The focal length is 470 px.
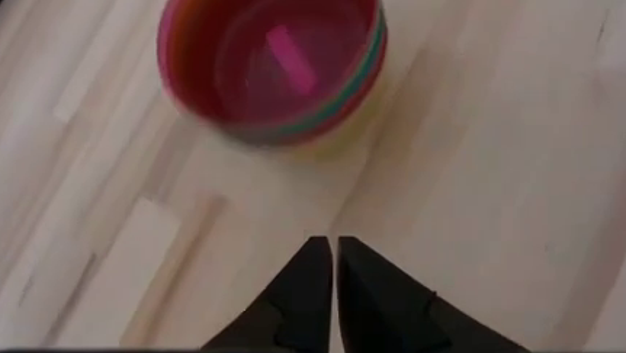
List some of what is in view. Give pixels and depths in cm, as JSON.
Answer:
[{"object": "magenta-pink bowl", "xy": [279, 39], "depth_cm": 28.1}]

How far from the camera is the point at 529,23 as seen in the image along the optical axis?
11.12 inches

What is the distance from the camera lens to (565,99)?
0.265m

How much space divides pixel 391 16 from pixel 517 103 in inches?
3.88

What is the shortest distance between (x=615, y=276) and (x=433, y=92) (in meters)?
0.137

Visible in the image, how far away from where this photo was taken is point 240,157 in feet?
1.024

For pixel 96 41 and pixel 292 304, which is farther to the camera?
pixel 96 41

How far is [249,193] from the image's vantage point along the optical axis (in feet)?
0.995

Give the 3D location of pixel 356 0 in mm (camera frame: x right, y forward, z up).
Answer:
(24, 263, 97)

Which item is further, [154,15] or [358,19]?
[154,15]

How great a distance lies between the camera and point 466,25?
29.3 cm

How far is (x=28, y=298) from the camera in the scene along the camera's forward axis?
329 millimetres

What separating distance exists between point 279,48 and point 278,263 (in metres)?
0.129

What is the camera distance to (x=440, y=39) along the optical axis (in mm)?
295

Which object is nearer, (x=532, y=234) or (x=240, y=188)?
(x=532, y=234)

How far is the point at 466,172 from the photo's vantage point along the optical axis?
0.269 m

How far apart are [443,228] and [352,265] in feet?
0.616

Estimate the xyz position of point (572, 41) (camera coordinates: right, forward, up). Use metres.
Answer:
(0.148, 0.273, 0.077)
